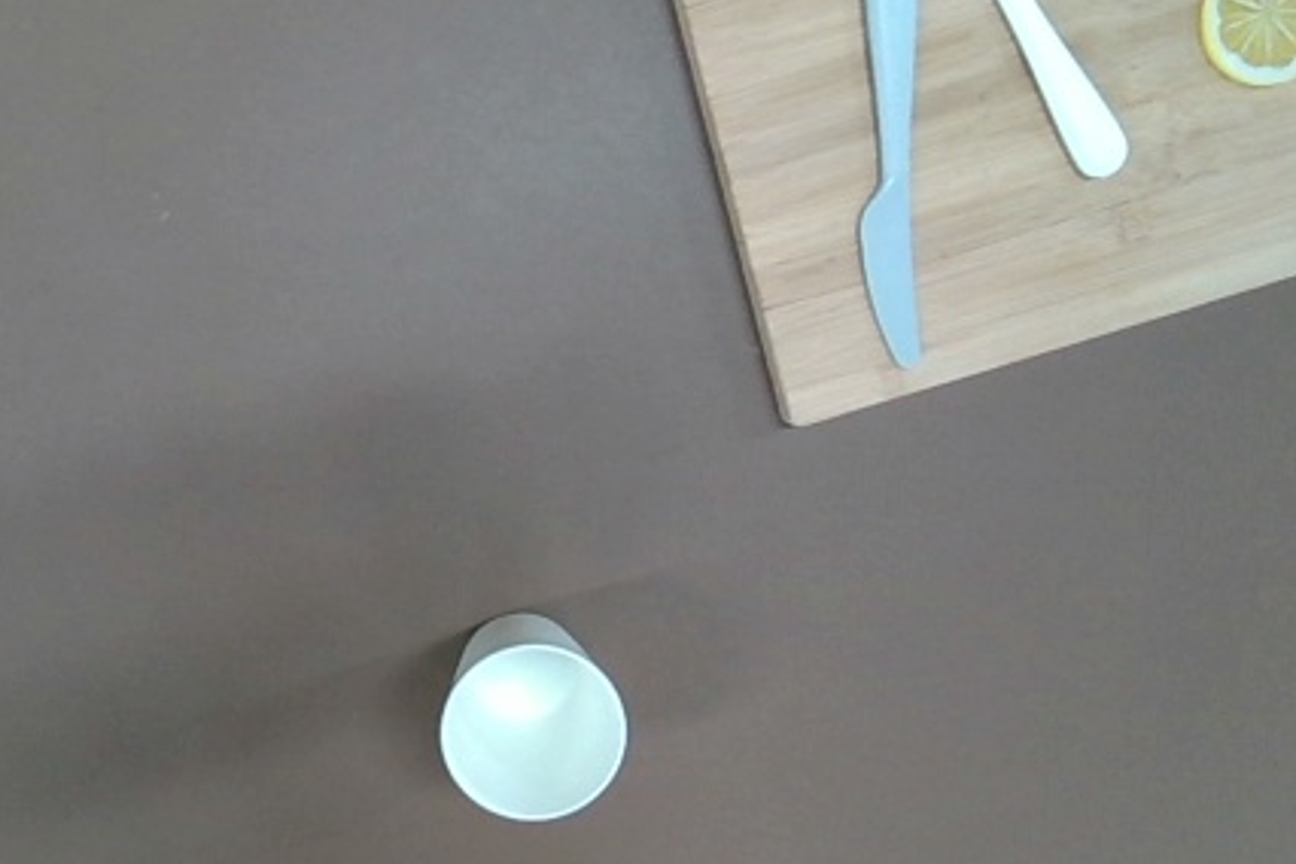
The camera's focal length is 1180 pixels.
Is the pixel column number of the wooden cutting board at (1248, 187) higher than that of the image's centre column?
(A) no
(B) yes
B
If the wooden cutting board at (1248, 187) were knocked straight sideways toward the closer of the photo's left and right edges, which edge would it head for, right or left?
(A) left
(B) right
B
